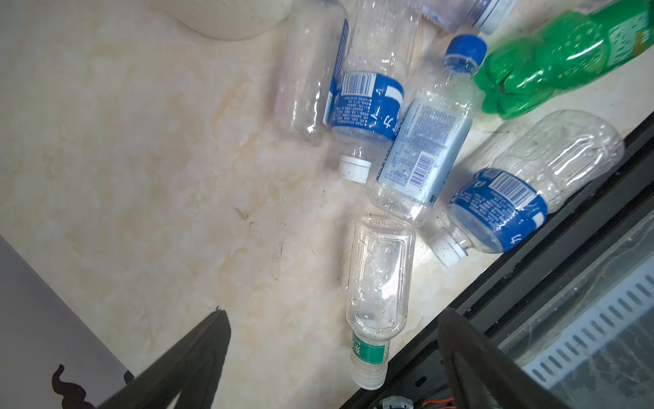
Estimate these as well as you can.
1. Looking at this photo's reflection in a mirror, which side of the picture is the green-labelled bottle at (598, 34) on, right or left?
left
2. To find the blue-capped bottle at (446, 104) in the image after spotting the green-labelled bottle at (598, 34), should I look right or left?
left
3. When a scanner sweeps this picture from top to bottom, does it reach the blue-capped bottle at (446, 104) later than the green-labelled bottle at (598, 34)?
yes
